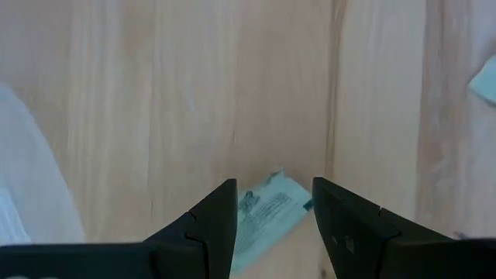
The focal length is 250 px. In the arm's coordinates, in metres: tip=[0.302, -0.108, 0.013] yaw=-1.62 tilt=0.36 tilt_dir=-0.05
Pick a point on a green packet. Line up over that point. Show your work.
Green packet: at (274, 204)
Spot straight below the gripper: (269, 179)
Offset right in the picture ≈ 0.003 m
Offset up in the picture ≈ -0.014 m
Picture right, in the arm's axes = (cos(yaw), sin(yaw)) = (cos(-1.62), sin(-1.62)) = (-0.049, -0.999)
Picture up, in the arm's axes = (-sin(yaw), cos(yaw)) = (0.999, -0.049)
Move = offset right * picture right + offset up * picture up = 0.003 * (-0.049, -0.999) + (-0.014) * (0.999, -0.049) = (-0.014, -0.002) m
New position = tip + move = (0.302, -0.108) + (-0.014, -0.002) = (0.288, -0.110) m
Length of the move = sqrt((-0.014)^2 + (-0.002)^2) = 0.014 m
Already lined up (within 0.02 m)? 0.014 < 0.02, so yes
